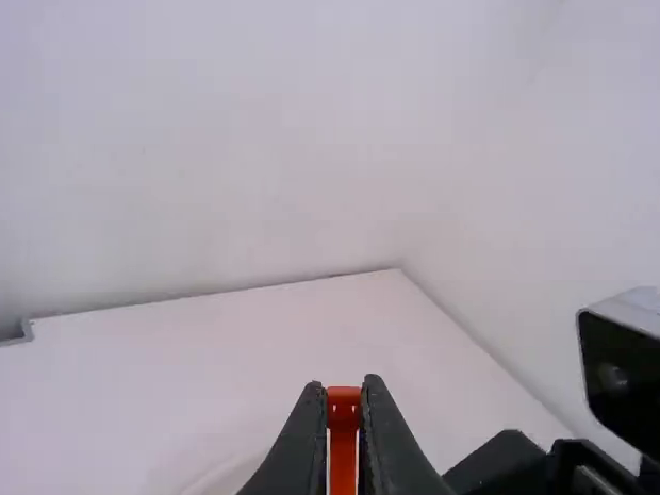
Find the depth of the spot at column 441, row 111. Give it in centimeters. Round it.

77 centimeters.

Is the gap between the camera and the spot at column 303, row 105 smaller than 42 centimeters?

Nope.

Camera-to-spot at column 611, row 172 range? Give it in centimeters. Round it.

74 centimeters.

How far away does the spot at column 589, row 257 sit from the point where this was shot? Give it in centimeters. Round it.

77 centimeters.

